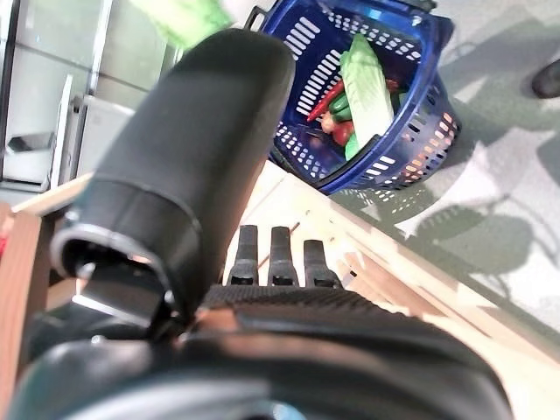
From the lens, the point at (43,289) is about 44.6 centimeters away.
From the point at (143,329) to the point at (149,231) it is 1.9 centimeters.
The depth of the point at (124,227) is 5.0 centimeters.
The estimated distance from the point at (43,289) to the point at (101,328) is 52.7 centimeters.
